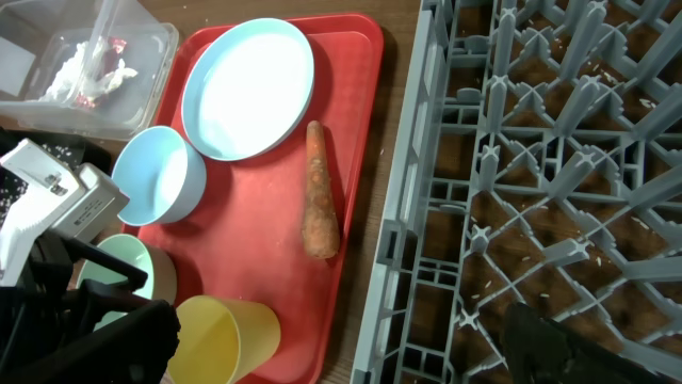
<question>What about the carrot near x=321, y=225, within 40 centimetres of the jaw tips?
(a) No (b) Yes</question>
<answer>(b)</answer>
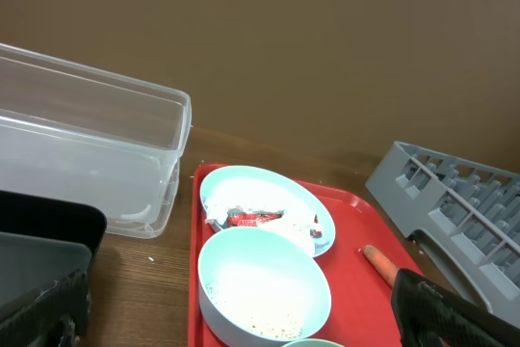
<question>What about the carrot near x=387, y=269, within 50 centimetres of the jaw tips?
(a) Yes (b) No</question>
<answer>(a)</answer>
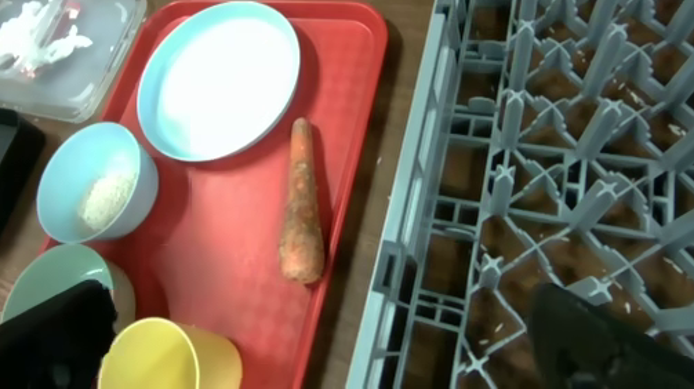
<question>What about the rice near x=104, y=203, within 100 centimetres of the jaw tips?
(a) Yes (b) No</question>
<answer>(a)</answer>
